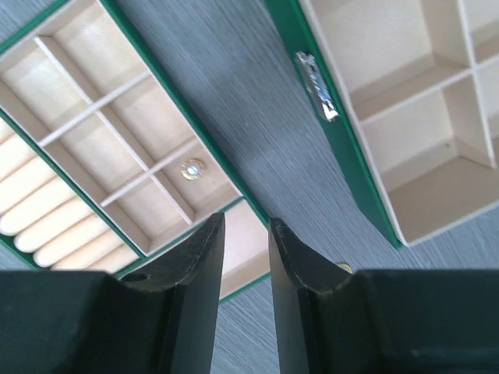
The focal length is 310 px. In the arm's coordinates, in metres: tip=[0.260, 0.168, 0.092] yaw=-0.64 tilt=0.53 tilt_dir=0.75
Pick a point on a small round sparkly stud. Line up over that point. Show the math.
Small round sparkly stud: at (192, 169)
Where the gripper would land: (237, 185)
Offset right in the picture ≈ -0.029 m
Offset up in the picture ≈ 0.009 m
Picture right, in the arm's axes = (cos(yaw), sin(yaw)) = (cos(-0.64), sin(-0.64)) = (0.802, -0.597)
Picture up, in the arm's axes = (-sin(yaw), cos(yaw)) = (0.597, 0.802)
Move = offset right * picture right + offset up * picture up = -0.029 * (0.802, -0.597) + 0.009 * (0.597, 0.802) = (-0.018, 0.025) m
Goal = tip + move = (0.260, 0.168) + (-0.018, 0.025) = (0.242, 0.193) m
Distance to move = sqrt((-0.018)^2 + 0.025^2) = 0.031 m
Lined up already (within 0.02 m)? 0.031 >= 0.02, so no
